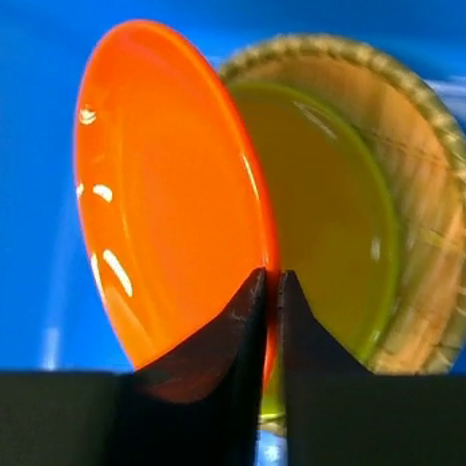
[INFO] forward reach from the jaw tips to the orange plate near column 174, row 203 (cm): 4.8
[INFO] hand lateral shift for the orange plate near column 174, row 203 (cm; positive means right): -4.0
